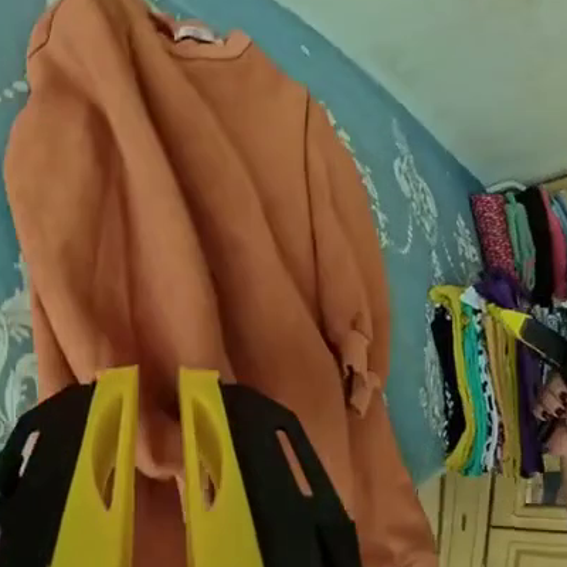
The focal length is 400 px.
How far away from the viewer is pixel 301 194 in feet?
1.791

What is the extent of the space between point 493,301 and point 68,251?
30.50 inches

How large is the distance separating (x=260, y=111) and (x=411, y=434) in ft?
1.848

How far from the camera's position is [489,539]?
1527 millimetres

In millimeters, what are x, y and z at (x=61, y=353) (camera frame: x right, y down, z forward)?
(-148, 43, 236)

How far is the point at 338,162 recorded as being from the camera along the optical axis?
632mm

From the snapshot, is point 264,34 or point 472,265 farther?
point 472,265

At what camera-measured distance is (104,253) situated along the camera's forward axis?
0.281 m

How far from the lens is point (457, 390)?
2.598 ft

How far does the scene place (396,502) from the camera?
0.529 m

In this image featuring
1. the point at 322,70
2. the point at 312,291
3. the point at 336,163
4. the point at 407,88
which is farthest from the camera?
the point at 407,88

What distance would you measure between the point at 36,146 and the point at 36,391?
0.189 metres

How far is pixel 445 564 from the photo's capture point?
5.360ft

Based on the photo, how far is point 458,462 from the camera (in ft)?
2.436

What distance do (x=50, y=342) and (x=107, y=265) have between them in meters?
0.073

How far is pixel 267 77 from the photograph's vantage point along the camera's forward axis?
0.575 meters

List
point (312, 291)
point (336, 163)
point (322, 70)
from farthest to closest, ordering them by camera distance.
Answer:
point (322, 70) > point (336, 163) > point (312, 291)

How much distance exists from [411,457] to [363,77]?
2.866 feet

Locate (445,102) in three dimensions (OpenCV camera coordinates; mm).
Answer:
(524, -568, 1194)

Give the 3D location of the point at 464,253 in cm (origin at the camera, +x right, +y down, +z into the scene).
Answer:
(55.2, -11.2, 120.8)

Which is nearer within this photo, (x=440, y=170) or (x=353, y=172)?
(x=353, y=172)

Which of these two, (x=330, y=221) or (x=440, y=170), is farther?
(x=440, y=170)

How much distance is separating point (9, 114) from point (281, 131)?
361 millimetres
